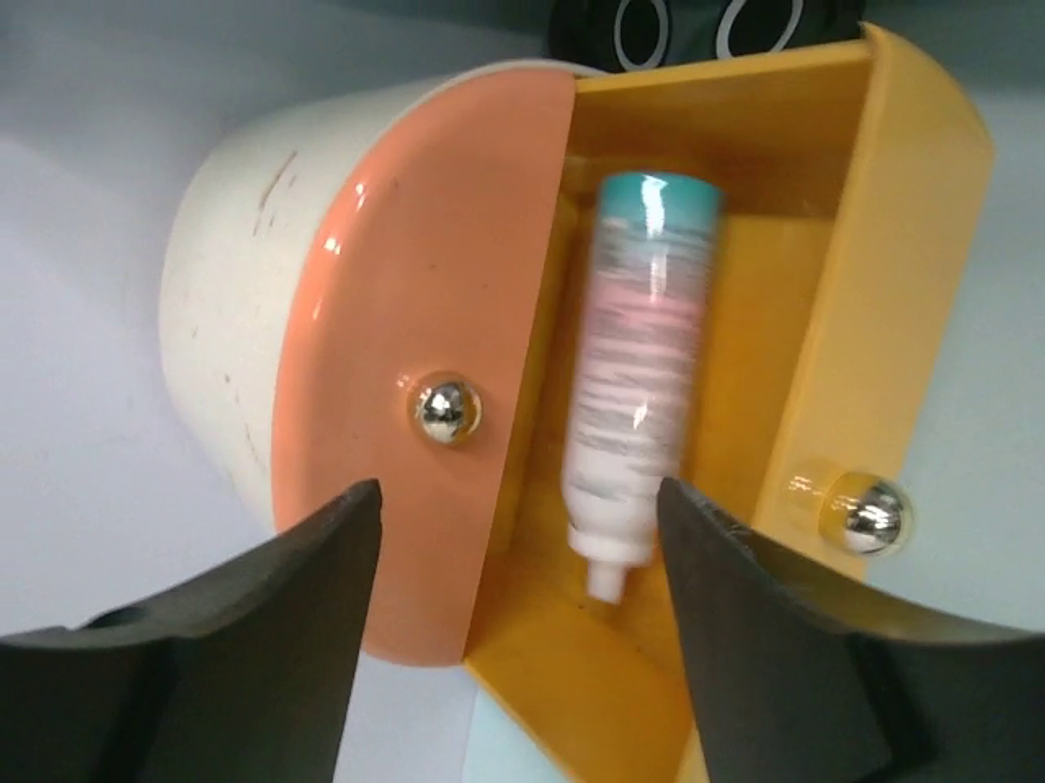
(1) Before I do anything, I need to know how wide the tube at (640, 359) is. No need to be exact.
Solution: 4 centimeters.
(2) Whats the length of the tube at (640, 359)
No need to be exact.
Solution: 16 centimeters.
(3) i need the depth for the cream box at (245, 276)
No need to be exact.
Solution: 21 centimeters.
(4) What's the range from the camera to the tube at (640, 359)? No need to be exact.
Solution: 22 centimeters.
